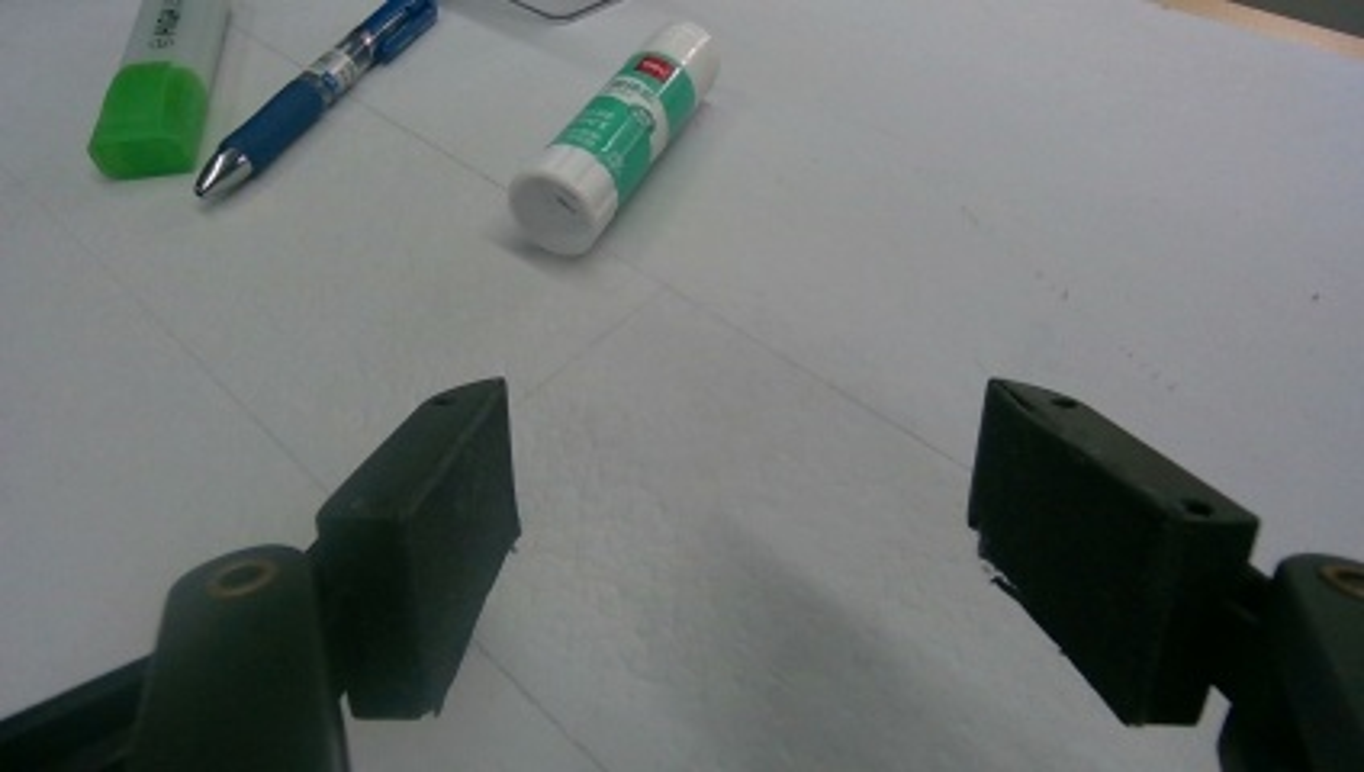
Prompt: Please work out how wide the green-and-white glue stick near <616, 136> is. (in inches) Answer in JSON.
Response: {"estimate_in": 0.9}

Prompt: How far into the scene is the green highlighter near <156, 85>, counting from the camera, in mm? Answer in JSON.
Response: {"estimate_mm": 207}

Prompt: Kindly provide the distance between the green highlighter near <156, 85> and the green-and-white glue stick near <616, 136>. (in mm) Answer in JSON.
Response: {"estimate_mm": 144}

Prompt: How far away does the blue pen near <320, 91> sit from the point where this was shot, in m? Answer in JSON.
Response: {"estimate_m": 0.222}

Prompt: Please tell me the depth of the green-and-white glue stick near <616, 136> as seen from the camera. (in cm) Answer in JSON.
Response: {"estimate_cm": 18.5}

